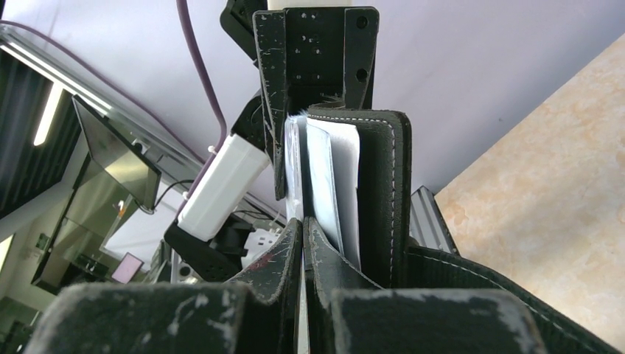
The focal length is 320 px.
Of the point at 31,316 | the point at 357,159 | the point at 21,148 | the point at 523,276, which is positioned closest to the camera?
the point at 357,159

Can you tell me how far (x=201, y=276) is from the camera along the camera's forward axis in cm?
45.8

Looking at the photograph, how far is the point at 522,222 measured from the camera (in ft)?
1.546

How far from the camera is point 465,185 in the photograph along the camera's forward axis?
629 mm

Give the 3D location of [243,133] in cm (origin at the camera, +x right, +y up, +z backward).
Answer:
(-7.6, 5.0, -34.9)

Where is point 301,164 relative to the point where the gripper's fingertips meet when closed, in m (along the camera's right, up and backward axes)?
(-0.001, 0.028, -0.008)

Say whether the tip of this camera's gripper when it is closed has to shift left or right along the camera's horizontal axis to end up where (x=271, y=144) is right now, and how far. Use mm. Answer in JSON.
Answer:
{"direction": "left", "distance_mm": 28}

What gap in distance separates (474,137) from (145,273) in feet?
12.038

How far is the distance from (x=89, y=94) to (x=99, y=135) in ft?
0.391

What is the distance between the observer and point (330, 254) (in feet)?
0.318

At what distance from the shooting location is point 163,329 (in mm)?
31

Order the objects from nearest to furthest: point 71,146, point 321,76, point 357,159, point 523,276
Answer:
point 357,159 < point 321,76 < point 523,276 < point 71,146

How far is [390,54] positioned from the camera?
62.0 centimetres

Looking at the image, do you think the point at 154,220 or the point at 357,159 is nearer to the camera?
the point at 357,159

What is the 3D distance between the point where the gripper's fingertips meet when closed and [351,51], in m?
0.121

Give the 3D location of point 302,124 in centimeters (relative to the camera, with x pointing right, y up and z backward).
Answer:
(-0.5, 2.7, -15.7)

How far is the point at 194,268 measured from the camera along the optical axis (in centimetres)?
45.2

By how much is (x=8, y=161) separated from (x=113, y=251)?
129.5 centimetres

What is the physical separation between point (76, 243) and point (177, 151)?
4.513m

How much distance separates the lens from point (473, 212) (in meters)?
0.567

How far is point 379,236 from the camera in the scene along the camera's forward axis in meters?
0.109

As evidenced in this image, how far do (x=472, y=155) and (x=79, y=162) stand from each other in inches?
185.42

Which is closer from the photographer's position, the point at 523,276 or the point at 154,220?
the point at 523,276

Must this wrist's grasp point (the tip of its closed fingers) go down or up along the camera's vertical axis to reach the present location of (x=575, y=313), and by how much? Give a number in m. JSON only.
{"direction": "down", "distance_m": 0.128}

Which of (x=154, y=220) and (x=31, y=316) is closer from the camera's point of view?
(x=154, y=220)

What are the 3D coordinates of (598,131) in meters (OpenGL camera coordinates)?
(0.410, 0.068, -0.452)

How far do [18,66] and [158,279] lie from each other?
2981 mm
